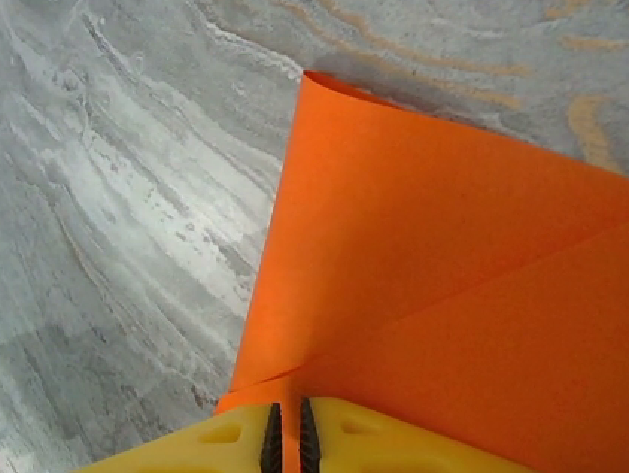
Query: quick q: the marble table @ 32,146 under 36 cm from the cam?
Result: yes
Query: Does the spot at pixel 576,423 lie beyond 12 cm of the camera?
Result: no
Query: Is the spot at pixel 270,323 more in the foreground than the spot at pixel 443,285?
Result: no
